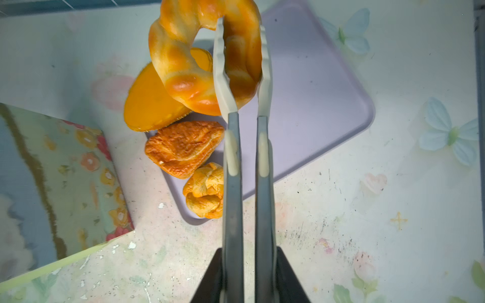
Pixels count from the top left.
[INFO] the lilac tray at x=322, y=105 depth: 30.6cm
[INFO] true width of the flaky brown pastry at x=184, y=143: 10.7cm
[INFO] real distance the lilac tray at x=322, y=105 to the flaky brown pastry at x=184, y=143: 24.7cm
